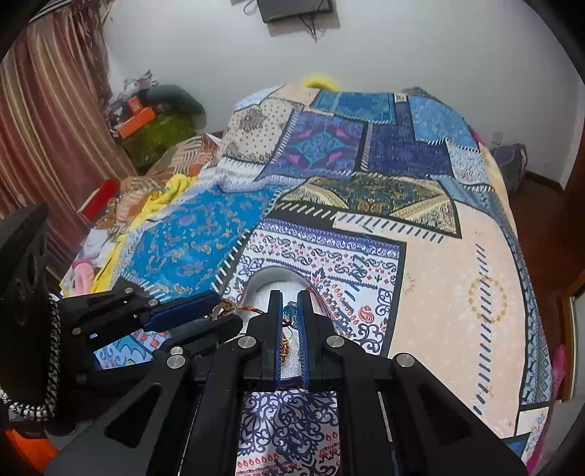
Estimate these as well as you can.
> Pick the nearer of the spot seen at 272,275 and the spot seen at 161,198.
the spot seen at 272,275
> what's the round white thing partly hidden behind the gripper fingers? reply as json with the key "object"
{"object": "bowl or dish"}
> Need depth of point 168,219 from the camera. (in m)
0.336 m
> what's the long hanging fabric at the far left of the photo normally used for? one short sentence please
it's a curtain, normally used to cover a window or block out light.
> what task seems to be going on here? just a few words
handling jewellery at a white dish
